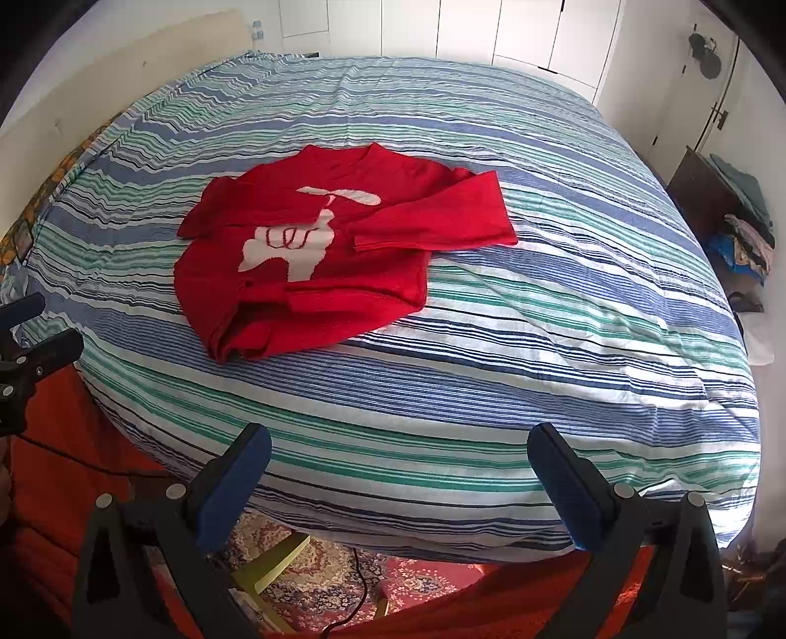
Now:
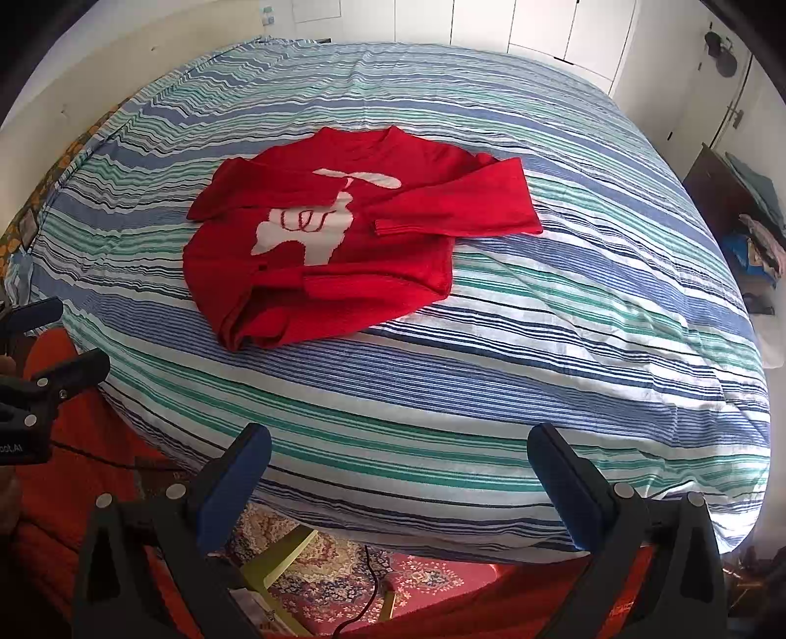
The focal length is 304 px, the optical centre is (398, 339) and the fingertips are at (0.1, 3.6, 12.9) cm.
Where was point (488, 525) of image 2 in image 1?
[463, 525]
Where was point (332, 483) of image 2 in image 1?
[313, 485]
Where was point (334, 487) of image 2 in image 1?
[315, 489]
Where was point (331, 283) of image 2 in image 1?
[312, 298]
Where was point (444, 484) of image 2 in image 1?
[418, 485]
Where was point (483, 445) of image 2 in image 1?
[456, 448]
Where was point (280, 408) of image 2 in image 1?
[266, 416]
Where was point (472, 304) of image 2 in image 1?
[446, 315]
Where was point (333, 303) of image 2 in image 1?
[314, 317]
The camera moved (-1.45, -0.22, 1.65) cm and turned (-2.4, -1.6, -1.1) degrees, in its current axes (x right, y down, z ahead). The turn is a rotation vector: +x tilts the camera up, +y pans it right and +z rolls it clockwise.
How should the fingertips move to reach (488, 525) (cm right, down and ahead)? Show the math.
Match in image 1: (463, 525)
Lens distortion: too large to triangulate
Depth ≈ 19.7 cm
Right of the camera ≈ 7.1 cm
Down from the camera ≈ 14.5 cm
From the fingertips = (right, down, depth) - fingertips = (7.1, 14.5, 19.7) - (0.1, 3.6, 12.9) = (7.0, 10.9, 6.8) cm
Between the fingers? no
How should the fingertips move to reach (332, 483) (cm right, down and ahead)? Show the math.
Match in image 1: (313, 485)
Lens distortion: too large to triangulate
Depth ≈ 21.5 cm
Right of the camera ≈ -5.1 cm
Down from the camera ≈ 11.3 cm
From the fingertips = (right, down, depth) - fingertips = (-5.1, 11.3, 21.5) - (0.1, 3.6, 12.9) = (-5.2, 7.7, 8.6) cm
Between the fingers? no
